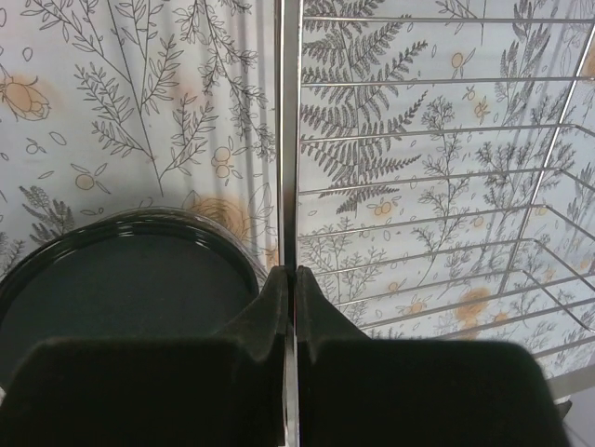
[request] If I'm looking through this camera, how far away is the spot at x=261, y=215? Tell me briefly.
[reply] About 24.3 centimeters from the camera.
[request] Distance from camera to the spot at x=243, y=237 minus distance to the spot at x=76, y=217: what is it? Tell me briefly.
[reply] Just about 3.8 centimeters.
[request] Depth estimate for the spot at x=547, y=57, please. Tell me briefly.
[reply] 24.9 centimeters or so.
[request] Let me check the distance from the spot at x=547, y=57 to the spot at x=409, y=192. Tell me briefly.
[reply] Roughly 12.9 centimeters.
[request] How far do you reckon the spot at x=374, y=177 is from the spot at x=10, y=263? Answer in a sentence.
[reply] They're about 23.1 centimeters apart.
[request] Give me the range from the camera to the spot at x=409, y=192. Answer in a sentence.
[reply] I'd estimate 26.9 centimeters.
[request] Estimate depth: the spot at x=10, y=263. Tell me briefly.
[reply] About 20.9 centimeters.
